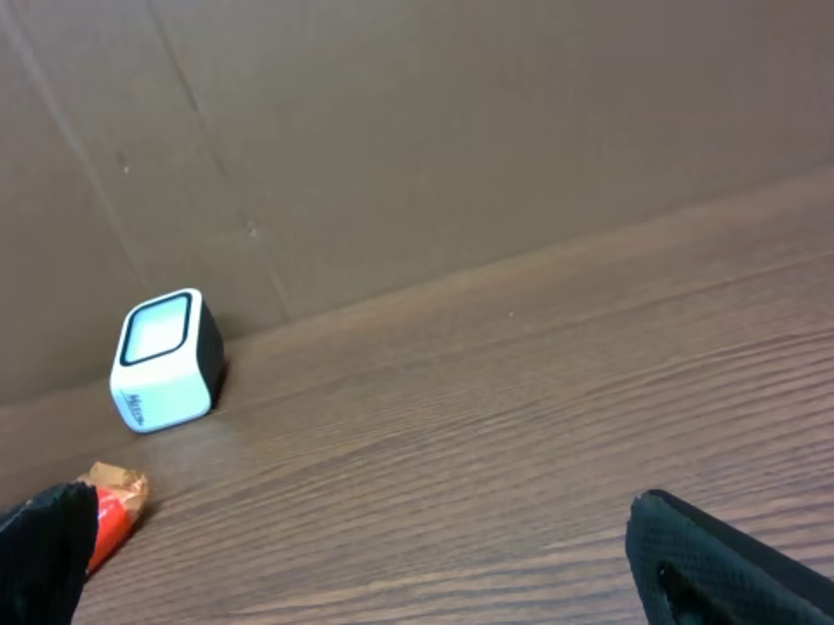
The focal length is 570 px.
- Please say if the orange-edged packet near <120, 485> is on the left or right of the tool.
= left
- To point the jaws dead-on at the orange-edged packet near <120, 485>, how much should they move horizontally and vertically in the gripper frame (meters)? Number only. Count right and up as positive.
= (-0.189, -0.234)
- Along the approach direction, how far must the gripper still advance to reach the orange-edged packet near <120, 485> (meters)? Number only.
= 0.267
